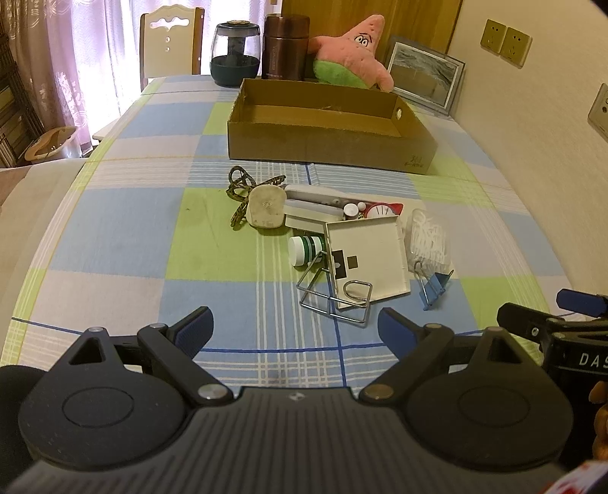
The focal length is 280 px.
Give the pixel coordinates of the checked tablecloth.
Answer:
(113, 236)

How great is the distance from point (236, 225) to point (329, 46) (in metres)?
0.54

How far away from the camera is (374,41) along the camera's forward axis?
57.4 centimetres

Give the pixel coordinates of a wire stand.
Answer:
[330, 300]

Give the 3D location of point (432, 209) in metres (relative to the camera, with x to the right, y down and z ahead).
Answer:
(0.208, -0.049, 0.398)

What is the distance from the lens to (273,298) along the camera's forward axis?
11.04 inches

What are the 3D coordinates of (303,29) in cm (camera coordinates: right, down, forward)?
(1.5, -49.3, 52.7)

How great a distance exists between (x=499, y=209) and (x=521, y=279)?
159 mm

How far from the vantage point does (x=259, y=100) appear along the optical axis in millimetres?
543

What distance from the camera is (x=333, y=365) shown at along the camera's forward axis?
0.24m

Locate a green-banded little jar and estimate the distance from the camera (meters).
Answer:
(304, 248), 0.291 meters

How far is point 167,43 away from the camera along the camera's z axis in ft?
3.28

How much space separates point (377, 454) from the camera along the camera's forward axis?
4.0 centimetres

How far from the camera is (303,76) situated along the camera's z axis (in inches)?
25.13

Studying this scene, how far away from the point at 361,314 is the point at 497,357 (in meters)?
0.21

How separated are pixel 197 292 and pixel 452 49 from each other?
91.4 cm

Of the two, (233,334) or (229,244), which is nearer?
(233,334)

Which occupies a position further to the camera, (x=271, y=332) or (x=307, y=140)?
(x=307, y=140)

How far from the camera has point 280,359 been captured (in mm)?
240

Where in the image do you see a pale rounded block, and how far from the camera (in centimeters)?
[265,206], 31.9 centimeters

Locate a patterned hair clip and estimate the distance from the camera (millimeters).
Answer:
(237, 190), 376 millimeters

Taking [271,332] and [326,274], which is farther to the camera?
[326,274]
